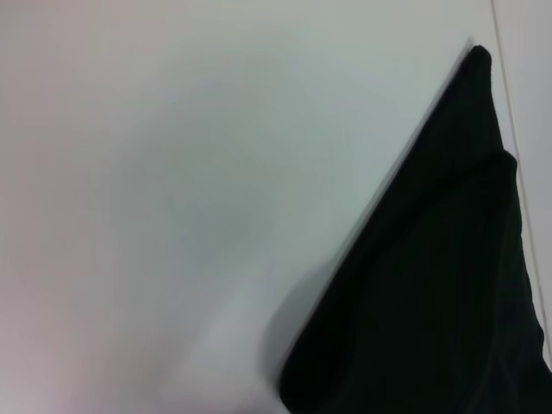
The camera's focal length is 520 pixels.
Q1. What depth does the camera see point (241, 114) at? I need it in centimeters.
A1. It's 15.8 cm away.

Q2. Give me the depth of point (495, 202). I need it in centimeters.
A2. Approximately 24.6 cm.

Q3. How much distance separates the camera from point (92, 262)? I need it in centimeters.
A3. About 12.8 cm from the camera.

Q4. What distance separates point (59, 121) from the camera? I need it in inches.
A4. That's 4.7 in.

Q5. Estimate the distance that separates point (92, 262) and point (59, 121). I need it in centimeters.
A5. Just about 3.4 cm.

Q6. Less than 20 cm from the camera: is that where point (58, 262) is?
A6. yes

